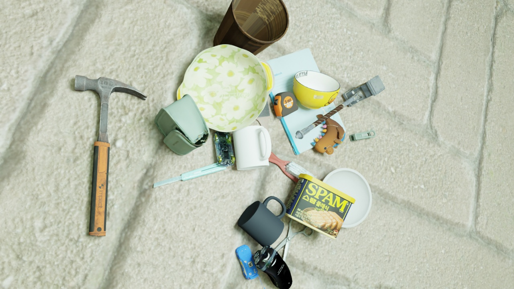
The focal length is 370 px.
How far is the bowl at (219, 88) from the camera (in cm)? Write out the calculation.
Endpoints: (256, 56), (207, 126)
Real size ≈ 19.2 cm
Apparent size = √((256 - 207)² + (126 - 56)²) = 85 px
Distance = focal length · real size / apparent size = 370 · 19.2 / 85 = 83.6 cm
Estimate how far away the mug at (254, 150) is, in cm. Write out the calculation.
Endpoints: (252, 125), (252, 169)
Real size ≈ 9.9 cm
Apparent size = 169 - 125 = 44 px
Distance = focal length · real size / apparent size = 370 · 9.9 / 44 = 83.2 cm
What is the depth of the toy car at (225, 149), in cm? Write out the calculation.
Endpoints: (220, 131), (226, 166)
Real size ≈ 8.0 cm
Apparent size = √((226 - 220)² + (166 - 131)²) = 36 px
Distance = focal length · real size / apparent size = 370 · 8.0 / 36 = 82.2 cm
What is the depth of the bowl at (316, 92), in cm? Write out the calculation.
Endpoints: (292, 87), (340, 87)
Real size ≈ 11.9 cm
Apparent size = 340 - 292 = 48 px
Distance = focal length · real size / apparent size = 370 · 11.9 / 48 = 91.7 cm
